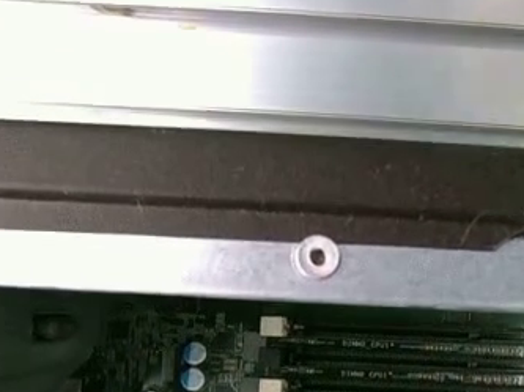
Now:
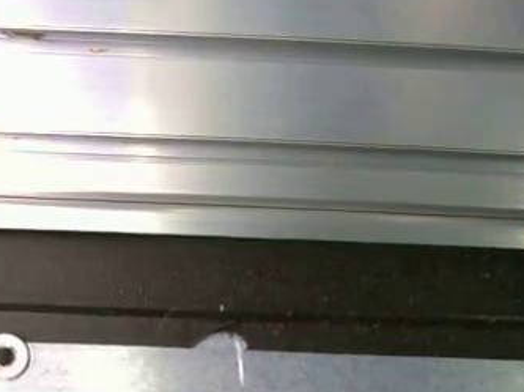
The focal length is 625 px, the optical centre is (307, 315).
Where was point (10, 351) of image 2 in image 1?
[321, 252]
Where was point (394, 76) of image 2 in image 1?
[479, 56]
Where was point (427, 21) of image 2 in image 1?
[512, 2]
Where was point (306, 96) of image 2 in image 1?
[393, 74]
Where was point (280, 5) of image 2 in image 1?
out of view
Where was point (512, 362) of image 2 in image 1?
out of view
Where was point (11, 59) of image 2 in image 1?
[105, 32]
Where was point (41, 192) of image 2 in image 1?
hidden
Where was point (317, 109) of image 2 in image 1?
[404, 87]
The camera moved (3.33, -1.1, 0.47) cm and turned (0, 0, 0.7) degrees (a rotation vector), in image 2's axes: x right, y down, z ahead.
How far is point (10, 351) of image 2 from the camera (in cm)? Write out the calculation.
Match in image 1: (321, 252)
Lens distortion: small
With the camera's turn undone = (321, 252) rotated by (0, 0, -0.7) degrees = (320, 252)
Shift in x = 320 - 10 = 310 px
Pixels from centre = 320 - 307 = 13 px
Depth = (focal length × move right - pixels from centre × move ahead) / shift = (625 × 3.33 - 13 × 0.47) / 310 = (2081.25 - 6.11) / 310 = 2075.14 / 310 = 6.7 cm
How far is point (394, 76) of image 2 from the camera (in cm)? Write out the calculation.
Match in image 1: (479, 56)
Lens distortion: small
With the camera's turn undone = (479, 56) rotated by (0, 0, -0.7) degrees = (476, 54)
Shift in x = 476 - 394 = 82 px
Pixels from centre = 476 - 307 = 169 px
Depth = (focal length × move right - pixels from centre × move ahead) / shift = (625 × 3.33 - 169 × 0.47) / 82 = (2081.25 - 79.43) / 82 = 2001.82 / 82 = 24.4 cm
